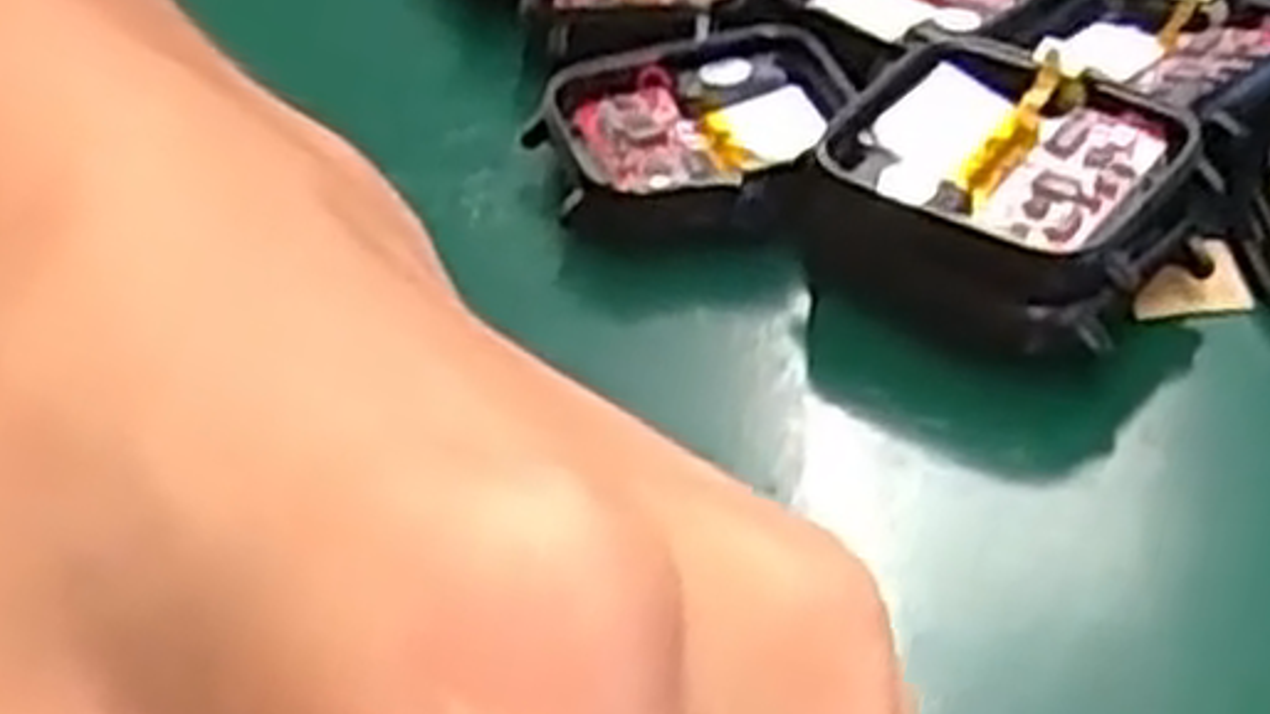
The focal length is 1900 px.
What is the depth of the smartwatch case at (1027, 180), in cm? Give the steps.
Opposite edges: (831, 127), (1170, 260)
Actual size ≈ 4.7 cm
Apparent size = √((1170 − 831)² + (260 − 127)²) = 364 px
Distance = focal length × actual size / apparent size = 1900 × 4.7 / 364 = 24.5 cm
